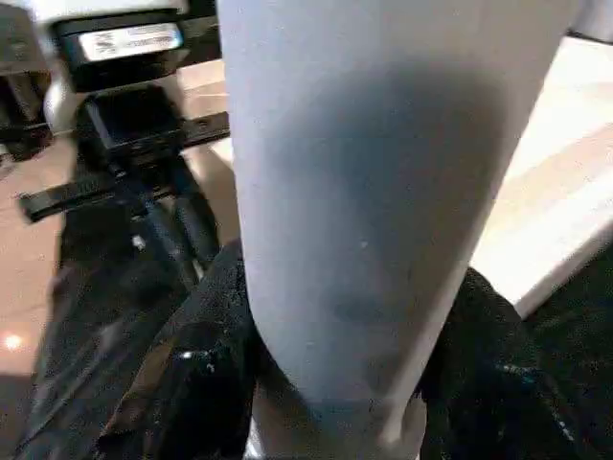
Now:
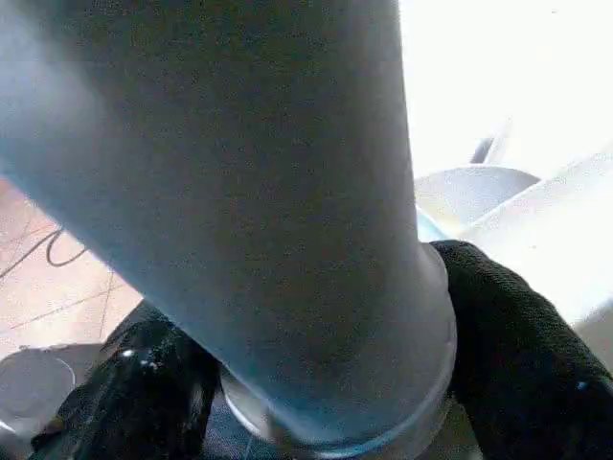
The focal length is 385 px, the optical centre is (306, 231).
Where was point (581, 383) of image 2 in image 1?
on the gripper
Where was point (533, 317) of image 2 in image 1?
on the gripper
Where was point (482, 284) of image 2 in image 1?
on the gripper
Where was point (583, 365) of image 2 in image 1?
on the gripper
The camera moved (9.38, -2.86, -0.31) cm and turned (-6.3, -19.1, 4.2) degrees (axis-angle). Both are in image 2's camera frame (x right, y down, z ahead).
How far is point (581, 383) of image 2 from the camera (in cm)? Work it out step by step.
In image 1: it moves with the camera, so can't triangulate
Depth by eye: about 5.8 cm
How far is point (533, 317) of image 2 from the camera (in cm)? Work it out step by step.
In image 1: it moves with the camera, so can't triangulate
Depth by eye: about 7.0 cm
